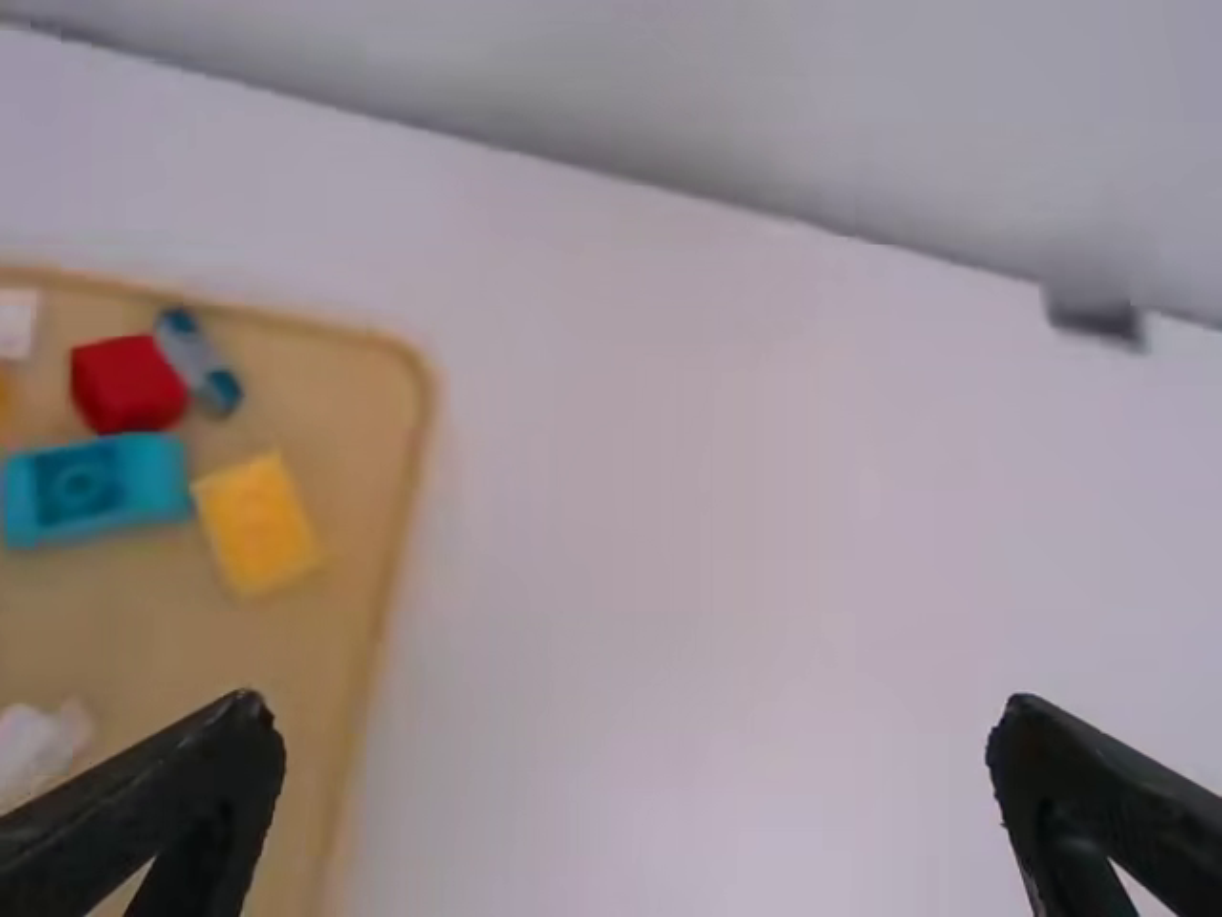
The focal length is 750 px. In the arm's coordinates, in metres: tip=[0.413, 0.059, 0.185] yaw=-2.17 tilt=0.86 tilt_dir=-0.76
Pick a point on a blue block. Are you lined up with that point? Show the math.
Blue block: pixel (94, 488)
Where the gripper would land if lowered vertically: (526, 759)
Gap right in the image: about -0.165 m
Gap up in the image: about 0.092 m
Image right, in the arm's axes = (cos(yaw), sin(yaw)) = (cos(-2.17), sin(-2.17)) = (-0.564, -0.826)
Image up, in the arm's axes = (-sin(yaw), cos(yaw)) = (0.826, -0.564)
Move = gap right * image right + gap up * image up = -0.165 * (-0.564, -0.826) + 0.092 * (0.826, -0.564) = (0.169, 0.084) m
Goal = tip + move = (0.413, 0.059) + (0.169, 0.084) = (0.582, 0.143) m
Distance to move = sqrt(0.169^2 + 0.084^2) = 0.189 m
Lined up (within 0.02 m)? 0.189 >= 0.02, so no
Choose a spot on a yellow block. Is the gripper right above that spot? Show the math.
Yellow block: pixel (258, 522)
Where the gripper would land if lowered vertically: (526, 759)
Gap right in the image: about -0.105 m
Gap up in the image: about 0.082 m
Image right, in the arm's axes = (cos(yaw), sin(yaw)) = (cos(-2.17), sin(-2.17)) = (-0.564, -0.826)
Image up, in the arm's axes = (-sin(yaw), cos(yaw)) = (0.826, -0.564)
Move = gap right * image right + gap up * image up = -0.105 * (-0.564, -0.826) + 0.082 * (0.826, -0.564) = (0.127, 0.040) m
Goal = tip + move = (0.413, 0.059) + (0.127, 0.040) = (0.540, 0.099) m
Distance to move = sqrt(0.127^2 + 0.040^2) = 0.133 m
Lined up (within 0.02 m)? 0.133 >= 0.02, so no
